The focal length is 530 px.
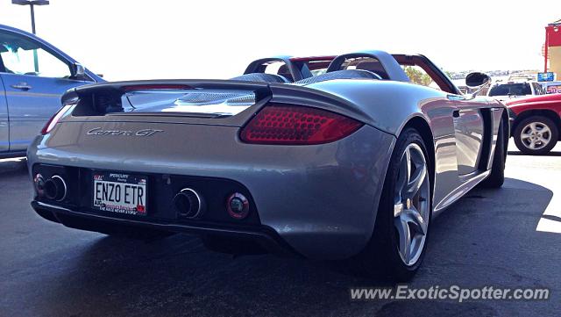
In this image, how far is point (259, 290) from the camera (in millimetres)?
2498

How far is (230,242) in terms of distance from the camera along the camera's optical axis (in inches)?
85.3

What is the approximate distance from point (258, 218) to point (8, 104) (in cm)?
433

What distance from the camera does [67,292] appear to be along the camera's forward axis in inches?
97.2

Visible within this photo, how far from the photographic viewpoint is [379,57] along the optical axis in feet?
10.9

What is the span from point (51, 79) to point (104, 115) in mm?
3819

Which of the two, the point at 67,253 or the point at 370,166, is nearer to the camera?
the point at 370,166

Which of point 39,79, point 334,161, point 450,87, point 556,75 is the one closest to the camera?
point 334,161

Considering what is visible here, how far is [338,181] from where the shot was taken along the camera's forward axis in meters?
2.05

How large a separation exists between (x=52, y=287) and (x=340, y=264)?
1.37 metres

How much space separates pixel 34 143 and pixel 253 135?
4.12 feet

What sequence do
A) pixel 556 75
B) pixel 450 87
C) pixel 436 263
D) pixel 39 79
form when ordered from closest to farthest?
pixel 436 263 < pixel 450 87 < pixel 39 79 < pixel 556 75

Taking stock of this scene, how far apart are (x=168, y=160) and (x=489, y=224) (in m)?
2.48

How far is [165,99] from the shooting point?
290cm

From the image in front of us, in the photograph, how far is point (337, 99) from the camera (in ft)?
7.03

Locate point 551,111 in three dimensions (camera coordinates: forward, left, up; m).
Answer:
(8.22, -4.19, 0.73)

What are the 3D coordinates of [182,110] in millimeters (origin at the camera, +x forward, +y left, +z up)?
(2451, 451, 222)

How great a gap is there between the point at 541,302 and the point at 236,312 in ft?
4.39

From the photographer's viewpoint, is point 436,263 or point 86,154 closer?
point 86,154

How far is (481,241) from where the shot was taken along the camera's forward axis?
324cm

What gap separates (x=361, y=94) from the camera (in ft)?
7.57

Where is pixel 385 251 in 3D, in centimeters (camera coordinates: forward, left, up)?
(230, -45, -40)

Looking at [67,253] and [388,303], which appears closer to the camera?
[388,303]
